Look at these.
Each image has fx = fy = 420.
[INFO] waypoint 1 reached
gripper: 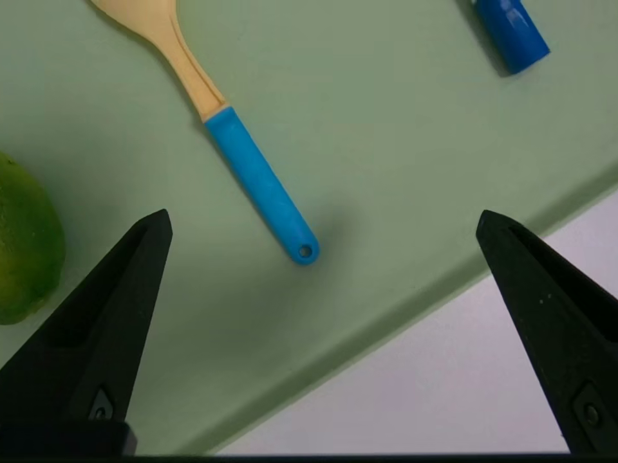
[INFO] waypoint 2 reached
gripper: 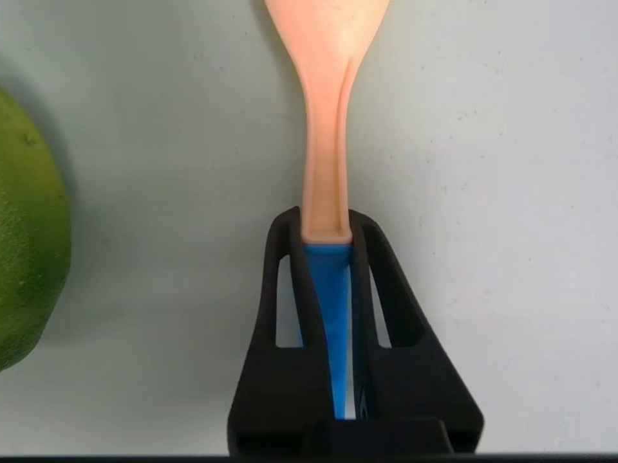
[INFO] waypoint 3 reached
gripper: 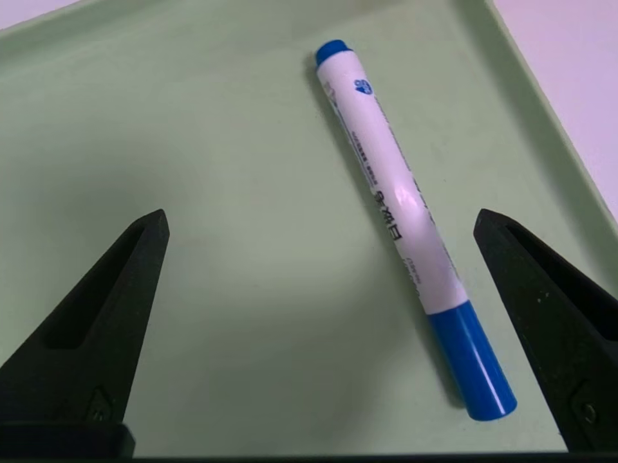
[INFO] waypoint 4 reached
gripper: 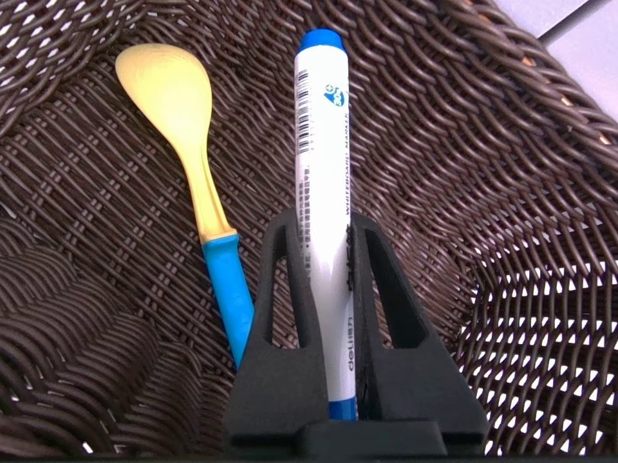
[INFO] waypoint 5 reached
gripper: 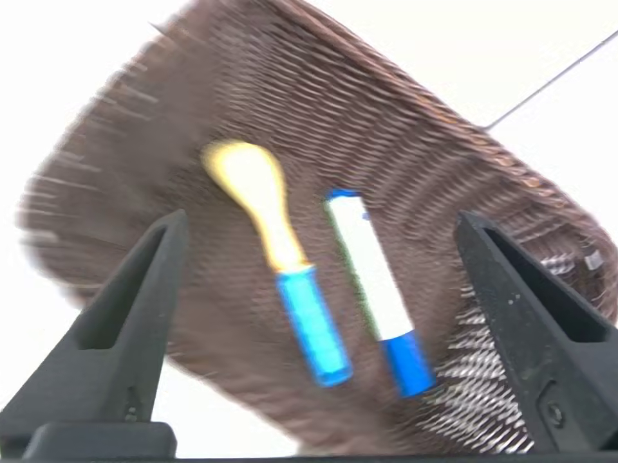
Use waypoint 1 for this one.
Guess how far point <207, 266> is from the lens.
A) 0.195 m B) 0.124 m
A) 0.195 m
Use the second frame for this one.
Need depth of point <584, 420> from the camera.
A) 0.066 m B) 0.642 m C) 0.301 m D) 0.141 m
D) 0.141 m
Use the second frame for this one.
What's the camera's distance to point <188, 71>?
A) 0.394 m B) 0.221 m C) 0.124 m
C) 0.124 m
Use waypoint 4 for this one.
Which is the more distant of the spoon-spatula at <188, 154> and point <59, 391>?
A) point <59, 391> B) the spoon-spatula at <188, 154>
B) the spoon-spatula at <188, 154>
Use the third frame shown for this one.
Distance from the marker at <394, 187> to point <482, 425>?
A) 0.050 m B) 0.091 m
B) 0.091 m
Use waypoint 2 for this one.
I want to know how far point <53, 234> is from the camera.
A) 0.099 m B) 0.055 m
A) 0.099 m
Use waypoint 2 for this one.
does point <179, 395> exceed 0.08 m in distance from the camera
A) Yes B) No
A) Yes
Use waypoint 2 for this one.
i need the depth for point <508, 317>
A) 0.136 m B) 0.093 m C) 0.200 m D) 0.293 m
A) 0.136 m
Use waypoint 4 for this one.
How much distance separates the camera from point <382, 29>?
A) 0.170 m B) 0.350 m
A) 0.170 m
